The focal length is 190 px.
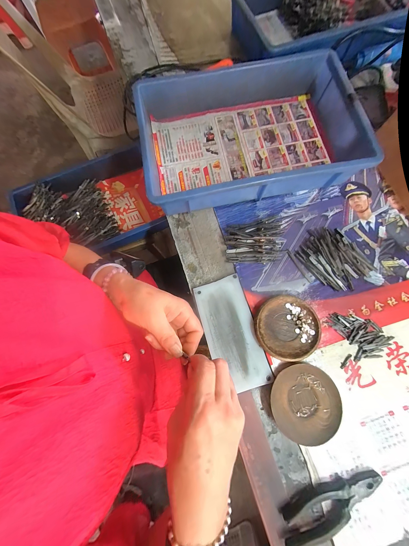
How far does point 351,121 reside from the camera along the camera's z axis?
382 millimetres

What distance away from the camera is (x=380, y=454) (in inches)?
11.86

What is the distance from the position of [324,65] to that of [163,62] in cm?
41.3

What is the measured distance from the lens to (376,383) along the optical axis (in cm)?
32.5

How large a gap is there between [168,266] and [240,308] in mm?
274

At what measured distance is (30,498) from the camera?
0.130 meters

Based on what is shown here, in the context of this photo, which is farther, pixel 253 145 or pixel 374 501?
pixel 253 145

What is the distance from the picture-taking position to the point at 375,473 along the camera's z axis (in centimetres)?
29.3

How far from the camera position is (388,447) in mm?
302

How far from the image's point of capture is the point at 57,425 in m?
0.159

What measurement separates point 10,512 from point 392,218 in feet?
2.132

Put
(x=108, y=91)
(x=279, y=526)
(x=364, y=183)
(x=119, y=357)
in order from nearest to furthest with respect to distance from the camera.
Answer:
(x=119, y=357) < (x=279, y=526) < (x=364, y=183) < (x=108, y=91)

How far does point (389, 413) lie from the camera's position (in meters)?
0.316

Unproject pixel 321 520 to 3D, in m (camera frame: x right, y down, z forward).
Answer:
(0.178, 0.374, 0.281)

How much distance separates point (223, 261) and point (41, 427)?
0.324 metres

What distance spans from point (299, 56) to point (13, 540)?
783 mm

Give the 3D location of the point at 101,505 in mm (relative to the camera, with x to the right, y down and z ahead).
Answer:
(-88, 199, 159)

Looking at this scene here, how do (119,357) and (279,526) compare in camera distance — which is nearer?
(119,357)

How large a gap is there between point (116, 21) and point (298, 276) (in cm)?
93.0

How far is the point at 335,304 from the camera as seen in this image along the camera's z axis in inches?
14.07

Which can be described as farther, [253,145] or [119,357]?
[253,145]

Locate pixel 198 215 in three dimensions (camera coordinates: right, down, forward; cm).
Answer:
(-1.3, -12.5, 40.6)

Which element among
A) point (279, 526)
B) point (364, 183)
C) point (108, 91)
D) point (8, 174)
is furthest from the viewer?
point (8, 174)
